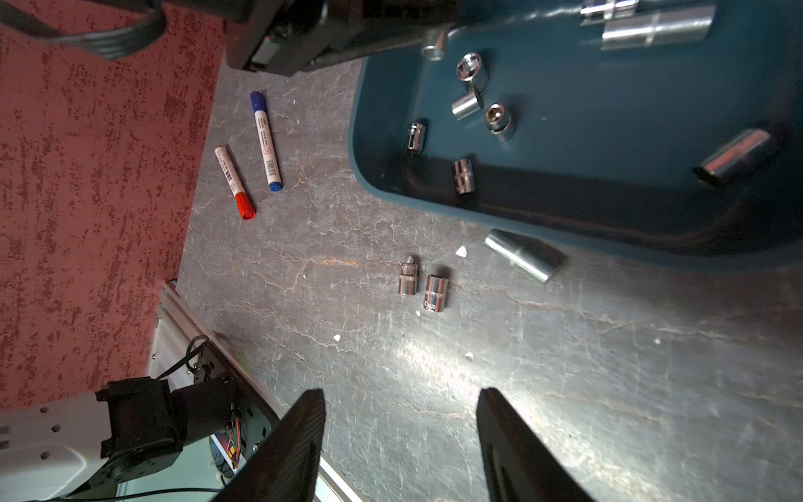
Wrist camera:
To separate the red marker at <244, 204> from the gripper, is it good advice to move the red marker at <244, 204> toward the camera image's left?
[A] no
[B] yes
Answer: [B] yes
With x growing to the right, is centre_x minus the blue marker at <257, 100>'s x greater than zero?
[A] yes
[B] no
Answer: [A] yes
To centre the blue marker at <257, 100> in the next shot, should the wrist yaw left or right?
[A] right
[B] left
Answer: [B] left
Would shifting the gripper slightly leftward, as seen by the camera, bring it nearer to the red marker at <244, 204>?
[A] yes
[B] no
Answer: [A] yes
